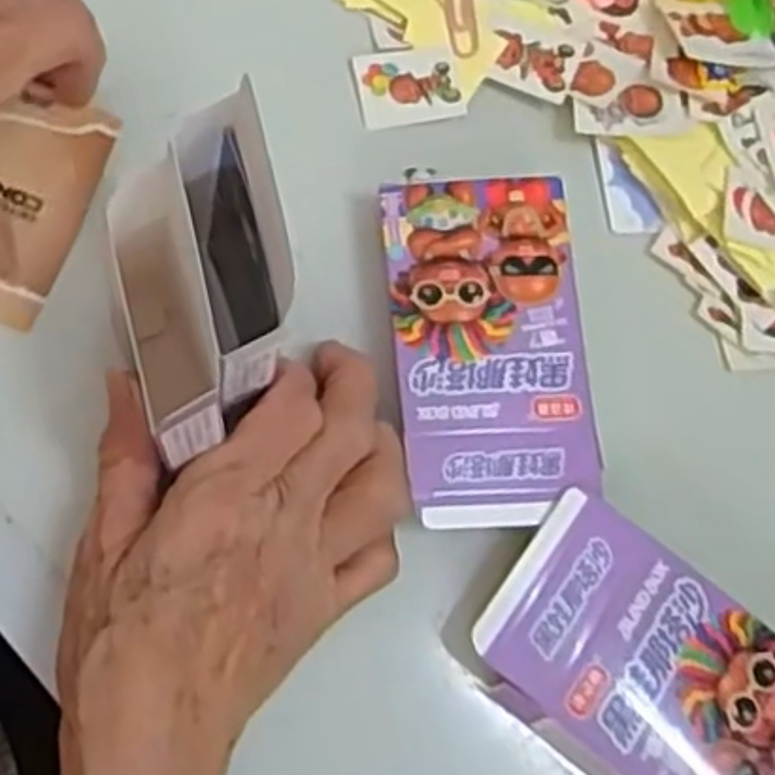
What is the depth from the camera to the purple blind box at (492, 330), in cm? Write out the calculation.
Opposite edges: (463, 180), (514, 529)
Actual size across the view ≈ 12.4 cm
Size in pixels = √((514 − 463)² + (529 − 180)²) = 353 px
Focal length ≈ 1080 px
Depth = focal length × actual size ÷ size in pixels = 1080 × 12.4 ÷ 353 = 37.9 cm
